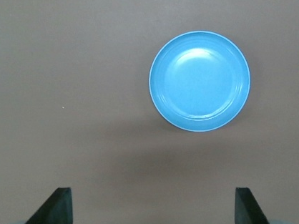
[request] In the real world, how wide is the blue plate at (x=199, y=81) in cm?
[reply] 19.8 centimeters
[request] Depth of the blue plate at (x=199, y=81) from the viewer in cm?
[reply] 55.7 centimeters
